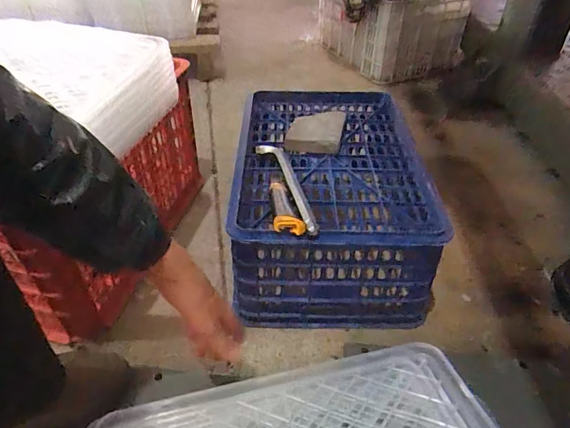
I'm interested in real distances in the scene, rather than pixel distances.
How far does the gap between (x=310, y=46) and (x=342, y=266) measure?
118.8cm

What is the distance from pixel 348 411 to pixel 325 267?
0.638 ft

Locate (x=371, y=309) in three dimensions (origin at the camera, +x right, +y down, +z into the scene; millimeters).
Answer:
(138, 152, 664)

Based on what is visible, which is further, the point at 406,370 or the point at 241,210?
the point at 241,210

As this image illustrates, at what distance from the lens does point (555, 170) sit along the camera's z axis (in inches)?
36.79

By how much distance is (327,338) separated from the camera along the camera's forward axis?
26.35 inches

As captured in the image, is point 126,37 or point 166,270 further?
point 126,37

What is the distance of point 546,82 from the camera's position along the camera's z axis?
3.500 feet

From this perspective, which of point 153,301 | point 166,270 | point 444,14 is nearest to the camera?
point 166,270

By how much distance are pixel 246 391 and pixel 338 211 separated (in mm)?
293

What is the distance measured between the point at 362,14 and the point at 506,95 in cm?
48.6

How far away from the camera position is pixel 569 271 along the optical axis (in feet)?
2.167

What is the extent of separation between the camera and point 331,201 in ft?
2.164

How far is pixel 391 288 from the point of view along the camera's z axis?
0.630 meters

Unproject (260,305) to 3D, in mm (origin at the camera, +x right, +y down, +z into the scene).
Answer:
(-40, 148, 668)

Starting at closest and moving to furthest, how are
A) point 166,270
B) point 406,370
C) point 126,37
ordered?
point 166,270, point 406,370, point 126,37

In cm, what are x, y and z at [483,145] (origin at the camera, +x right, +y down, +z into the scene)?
(50.5, -17.4, 105.4)

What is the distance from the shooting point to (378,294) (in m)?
0.642

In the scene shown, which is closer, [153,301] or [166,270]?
[166,270]

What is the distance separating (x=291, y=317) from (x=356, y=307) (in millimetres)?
107

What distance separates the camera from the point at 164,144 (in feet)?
2.564

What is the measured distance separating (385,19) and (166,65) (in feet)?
2.672

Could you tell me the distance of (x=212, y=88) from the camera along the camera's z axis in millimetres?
1359
